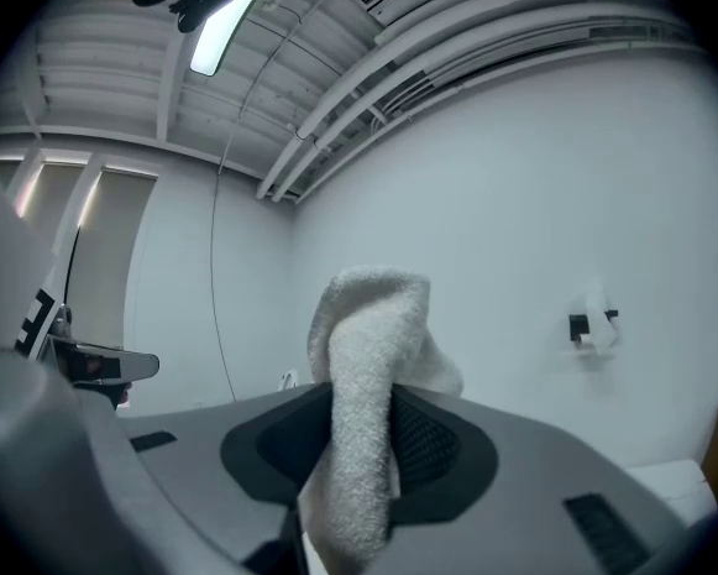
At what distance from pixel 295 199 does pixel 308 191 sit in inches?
10.71

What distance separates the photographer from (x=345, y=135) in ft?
5.133

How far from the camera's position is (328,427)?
0.091 m

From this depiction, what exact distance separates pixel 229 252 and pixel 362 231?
4.316 ft

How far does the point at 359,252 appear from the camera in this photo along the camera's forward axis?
4.224 feet

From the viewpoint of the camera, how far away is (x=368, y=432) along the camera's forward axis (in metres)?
0.081

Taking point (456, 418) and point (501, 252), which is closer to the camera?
point (456, 418)

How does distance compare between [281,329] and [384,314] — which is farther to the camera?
[281,329]

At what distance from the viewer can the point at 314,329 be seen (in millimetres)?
118

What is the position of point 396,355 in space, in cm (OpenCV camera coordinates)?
(2.1, 3.9, 10.2)

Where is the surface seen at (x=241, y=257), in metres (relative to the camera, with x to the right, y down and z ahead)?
(-1.162, -0.302, 1.666)

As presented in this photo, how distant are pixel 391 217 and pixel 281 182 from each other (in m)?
1.483

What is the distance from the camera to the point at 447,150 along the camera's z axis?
0.886 m

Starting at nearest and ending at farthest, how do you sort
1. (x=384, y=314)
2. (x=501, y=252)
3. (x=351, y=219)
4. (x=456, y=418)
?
(x=456, y=418), (x=384, y=314), (x=501, y=252), (x=351, y=219)

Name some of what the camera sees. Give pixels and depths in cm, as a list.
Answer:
- cloth (363, 409): 8.7 cm

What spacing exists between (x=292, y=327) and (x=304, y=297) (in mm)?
388

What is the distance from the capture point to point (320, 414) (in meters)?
0.086

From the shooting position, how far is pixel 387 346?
0.102m
